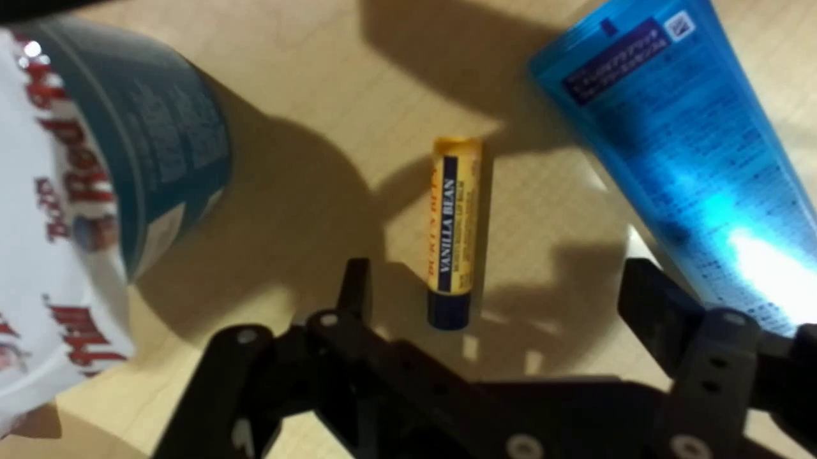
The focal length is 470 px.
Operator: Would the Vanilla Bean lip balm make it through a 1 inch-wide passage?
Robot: Yes.
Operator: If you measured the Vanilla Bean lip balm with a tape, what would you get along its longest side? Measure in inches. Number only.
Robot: 2.6
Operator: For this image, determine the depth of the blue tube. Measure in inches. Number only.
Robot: 5.6
